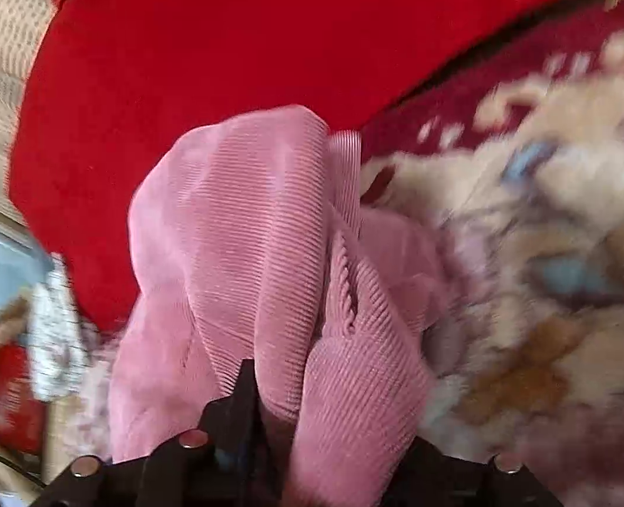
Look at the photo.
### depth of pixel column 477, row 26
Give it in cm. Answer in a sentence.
Pixel column 477, row 26 sits 21.5 centimetres from the camera.

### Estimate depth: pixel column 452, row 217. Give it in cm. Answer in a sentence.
Seen from the camera, pixel column 452, row 217 lies at a depth of 16.4 centimetres.

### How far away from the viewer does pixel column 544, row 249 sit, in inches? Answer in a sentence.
Along the camera's viewing axis, pixel column 544, row 249 is 4.7 inches out.

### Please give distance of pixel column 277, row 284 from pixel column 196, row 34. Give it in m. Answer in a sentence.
Pixel column 277, row 284 and pixel column 196, row 34 are 0.363 metres apart.

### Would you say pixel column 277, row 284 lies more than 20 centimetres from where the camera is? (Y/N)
N.

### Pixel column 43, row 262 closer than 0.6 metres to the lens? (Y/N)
N.

